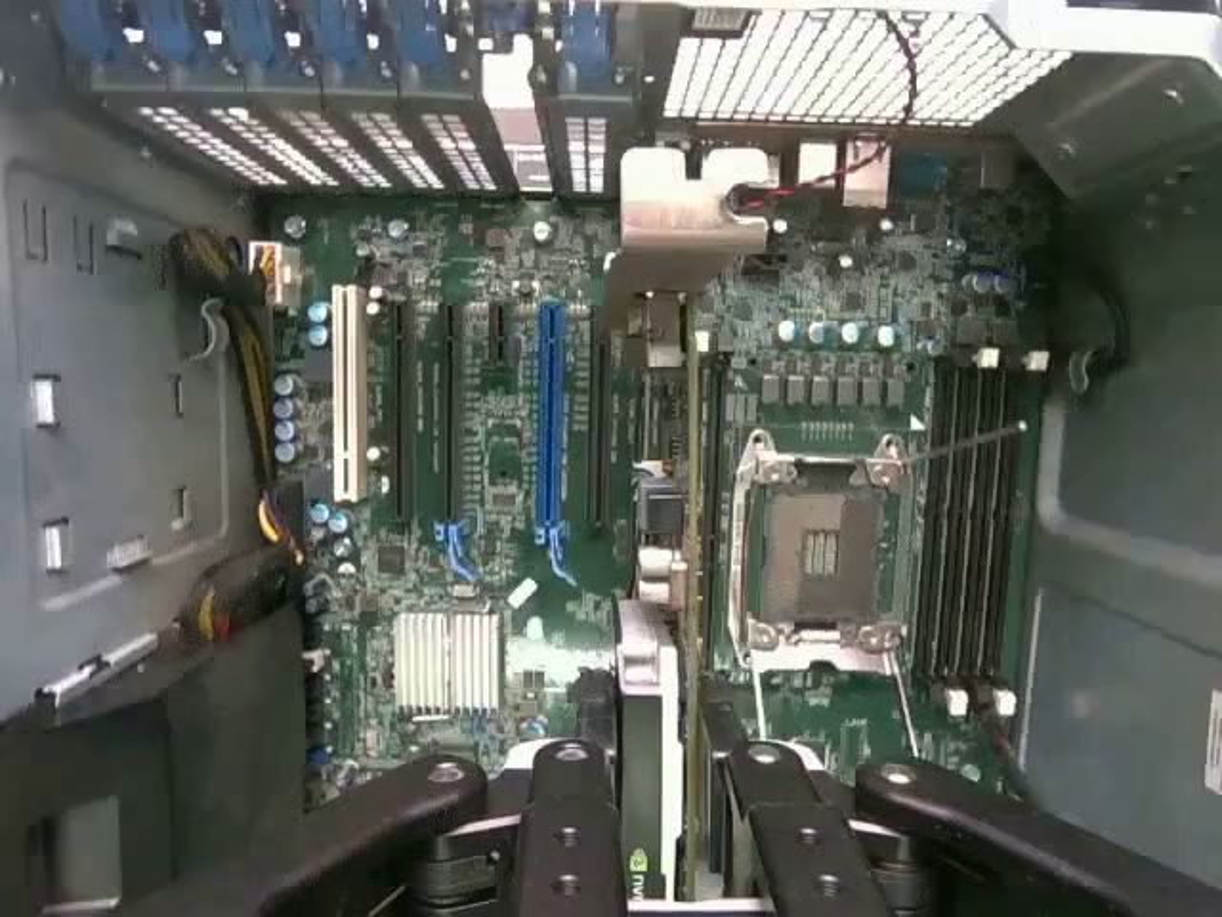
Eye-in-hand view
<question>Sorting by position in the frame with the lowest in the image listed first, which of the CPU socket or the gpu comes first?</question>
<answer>the gpu</answer>
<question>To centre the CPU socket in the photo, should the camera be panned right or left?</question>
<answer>right</answer>
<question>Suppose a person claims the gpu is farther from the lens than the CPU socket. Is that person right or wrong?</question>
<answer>wrong</answer>
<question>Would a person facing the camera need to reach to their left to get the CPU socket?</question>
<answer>yes</answer>
